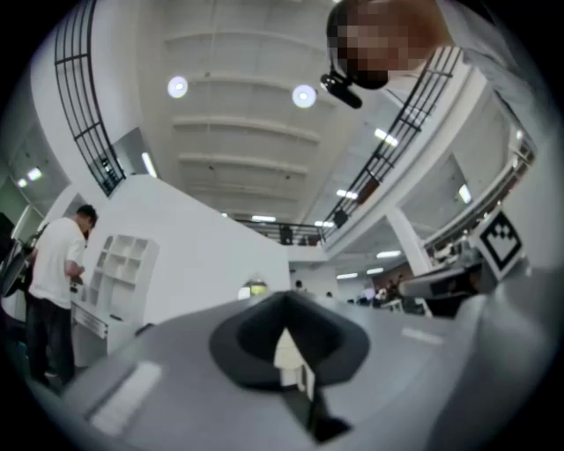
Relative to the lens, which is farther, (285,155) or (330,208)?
(330,208)

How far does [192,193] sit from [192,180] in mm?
763

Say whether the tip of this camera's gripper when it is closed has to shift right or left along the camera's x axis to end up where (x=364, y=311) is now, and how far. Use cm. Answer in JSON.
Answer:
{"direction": "right", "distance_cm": 4.5}

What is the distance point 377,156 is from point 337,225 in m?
2.219

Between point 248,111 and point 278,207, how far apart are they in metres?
4.392

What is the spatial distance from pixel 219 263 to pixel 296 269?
3324mm

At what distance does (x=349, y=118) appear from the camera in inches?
121.42

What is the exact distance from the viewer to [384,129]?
10.746ft

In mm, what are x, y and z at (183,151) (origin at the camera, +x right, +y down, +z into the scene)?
(-3671, -2841, 3968)

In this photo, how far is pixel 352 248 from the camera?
12.939 ft

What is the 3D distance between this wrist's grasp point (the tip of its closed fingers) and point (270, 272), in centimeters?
174.9

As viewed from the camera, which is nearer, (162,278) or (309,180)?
(162,278)

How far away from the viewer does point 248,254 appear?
1.824 m

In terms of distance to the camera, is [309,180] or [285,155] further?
[309,180]

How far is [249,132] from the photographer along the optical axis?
386.3 centimetres

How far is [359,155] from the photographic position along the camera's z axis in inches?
166.21

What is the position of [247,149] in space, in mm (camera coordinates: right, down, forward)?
(-1223, -2825, 4351)

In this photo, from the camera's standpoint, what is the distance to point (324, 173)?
172.49 inches

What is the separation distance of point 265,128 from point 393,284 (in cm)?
832.5

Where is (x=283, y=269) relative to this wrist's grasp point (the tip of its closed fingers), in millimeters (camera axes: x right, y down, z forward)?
(26, 558, 1714)

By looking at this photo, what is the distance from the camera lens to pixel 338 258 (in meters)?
3.942

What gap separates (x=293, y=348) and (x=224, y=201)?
20.380 feet

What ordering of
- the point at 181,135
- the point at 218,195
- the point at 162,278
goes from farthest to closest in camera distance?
the point at 218,195 > the point at 181,135 > the point at 162,278

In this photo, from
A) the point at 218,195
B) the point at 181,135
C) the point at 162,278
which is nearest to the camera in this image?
the point at 162,278

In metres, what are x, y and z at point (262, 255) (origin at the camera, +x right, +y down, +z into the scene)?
(-0.268, 0.417, 1.863)

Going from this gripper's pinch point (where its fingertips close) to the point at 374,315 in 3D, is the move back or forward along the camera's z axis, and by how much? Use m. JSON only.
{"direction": "back", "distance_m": 0.048}

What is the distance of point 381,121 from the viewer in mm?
3081
